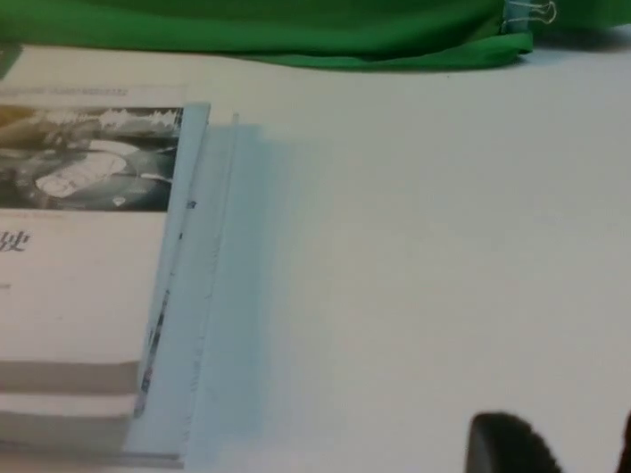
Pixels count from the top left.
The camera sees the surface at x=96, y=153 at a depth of 0.350 meters.
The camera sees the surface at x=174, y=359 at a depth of 0.294 meters.
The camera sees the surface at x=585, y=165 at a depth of 0.434 meters.
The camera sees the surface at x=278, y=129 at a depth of 0.460 meters.
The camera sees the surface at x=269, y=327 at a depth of 0.323 meters.
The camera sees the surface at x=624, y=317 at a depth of 0.336 meters.
